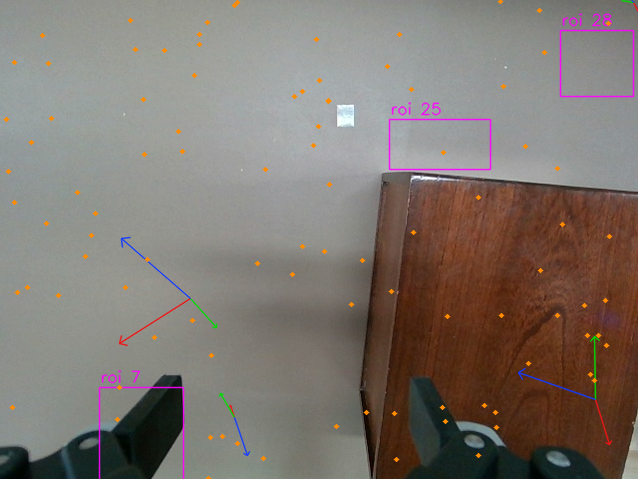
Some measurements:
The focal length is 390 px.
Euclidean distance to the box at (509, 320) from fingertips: 27.9 centimetres
